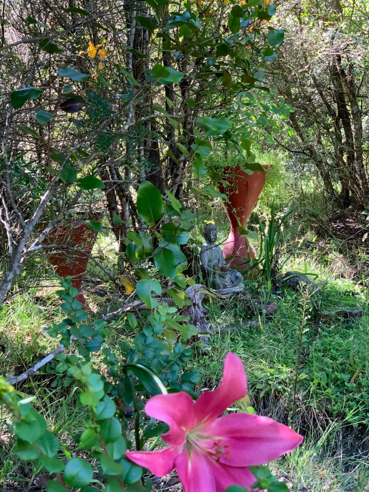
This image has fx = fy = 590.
(1) Check which of the dead wood piece at (197,310) and the terracotta planter with plant at (239,210) is farther from the camera. Format: JSON
Solution: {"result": "terracotta planter with plant"}
(2) which is deeper the twig at (38,365) or the buddha statue
Format: JSON
Solution: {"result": "buddha statue"}
(3) What's the distance from my viewpoint to pixel (360,377) in m? Format: JSON
Solution: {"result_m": 2.59}
(4) Which lies at a shorter distance from the camera: pixel (21,326) or pixel (362,407)? Format: JSON
Solution: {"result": "pixel (362,407)"}
(5) i need the depth for pixel (21,322)
Answer in m. Format: JSON
Solution: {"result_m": 2.91}
(6) Now find how far the dead wood piece at (197,310) is from the twig at (38,365). Answer in m. Format: JSON
Solution: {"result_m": 1.44}
(7) What's the length of the vector from the terracotta planter with plant at (239,210) to the buddha statue at (216,263) in m? Format: JSON
Solution: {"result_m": 0.64}
